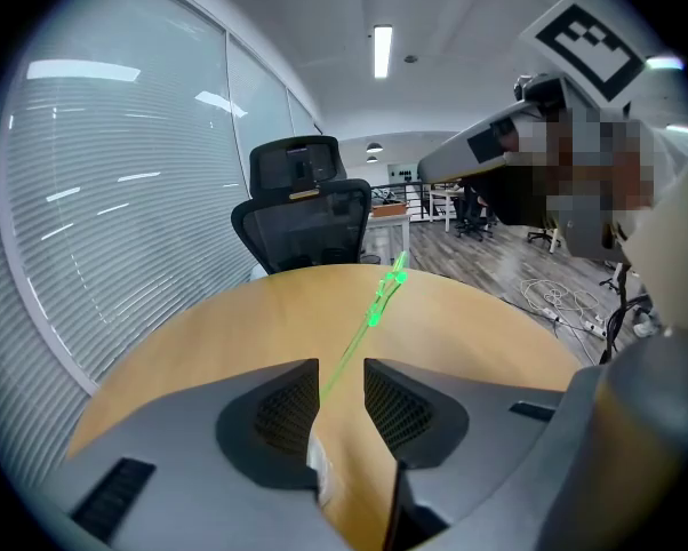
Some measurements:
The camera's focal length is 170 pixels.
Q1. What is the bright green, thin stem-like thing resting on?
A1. A round wooden table

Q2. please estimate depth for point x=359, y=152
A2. approx. 459.9 cm

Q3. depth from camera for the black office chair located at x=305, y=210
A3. approx. 58.1 cm

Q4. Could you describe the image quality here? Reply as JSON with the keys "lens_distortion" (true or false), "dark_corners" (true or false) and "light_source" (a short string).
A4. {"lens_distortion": true, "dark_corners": true, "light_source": "ceiling lights"}

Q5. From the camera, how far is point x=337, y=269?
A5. approx. 56.0 cm

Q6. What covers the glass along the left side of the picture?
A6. Horizontal blinds

